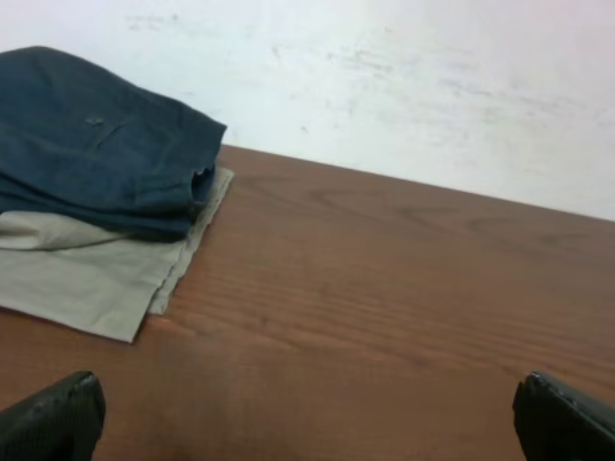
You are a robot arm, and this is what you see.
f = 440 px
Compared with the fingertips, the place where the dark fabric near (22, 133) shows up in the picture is higher.
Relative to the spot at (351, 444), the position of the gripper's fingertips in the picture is higher.
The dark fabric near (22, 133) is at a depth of 12.9 in.
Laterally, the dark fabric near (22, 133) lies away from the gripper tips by 8.7 in to the left.
